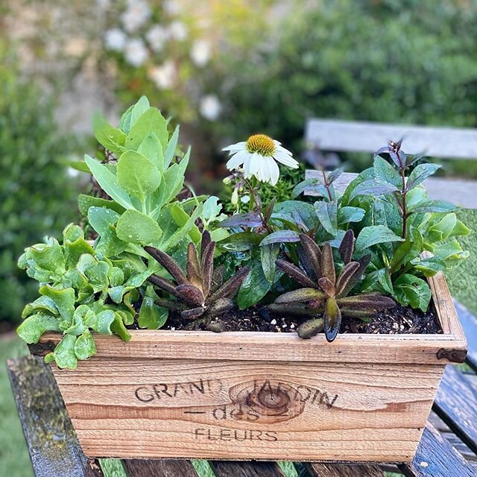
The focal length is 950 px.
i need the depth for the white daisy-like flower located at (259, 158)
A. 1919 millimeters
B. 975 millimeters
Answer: B. 975 millimeters
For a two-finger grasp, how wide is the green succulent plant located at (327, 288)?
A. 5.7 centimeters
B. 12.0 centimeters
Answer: B. 12.0 centimeters
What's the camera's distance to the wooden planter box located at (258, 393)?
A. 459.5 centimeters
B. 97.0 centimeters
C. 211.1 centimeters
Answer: B. 97.0 centimeters
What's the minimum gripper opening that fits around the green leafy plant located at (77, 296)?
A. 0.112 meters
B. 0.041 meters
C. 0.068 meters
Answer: A. 0.112 meters
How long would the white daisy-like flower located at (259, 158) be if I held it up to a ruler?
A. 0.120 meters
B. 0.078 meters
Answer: B. 0.078 meters
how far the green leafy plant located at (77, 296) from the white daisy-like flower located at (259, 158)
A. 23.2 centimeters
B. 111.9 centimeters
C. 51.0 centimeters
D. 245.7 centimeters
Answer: A. 23.2 centimeters
